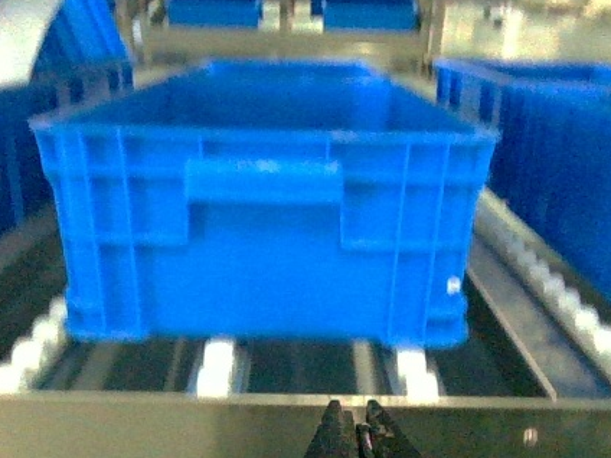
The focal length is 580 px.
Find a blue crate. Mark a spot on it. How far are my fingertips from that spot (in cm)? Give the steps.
Where the fingertips would meet: pixel (353, 401), depth ≈ 10.0 cm
Blue crate: pixel (231, 202), depth ≈ 39.8 cm
Forward = object depth - fingertip depth = 39.8 - 10.0 = 29.8 cm
Right of the fingertips ≈ -5.8 cm
Down from the fingertips ≈ -6.9 cm
Straight-line distance = √(forward² + right² + down²) = √(29.8² + (-5.8)² + (-6.9)²) = 31.1 cm
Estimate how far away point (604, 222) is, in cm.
54.3
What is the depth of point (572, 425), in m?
0.360
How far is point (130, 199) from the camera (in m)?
0.396
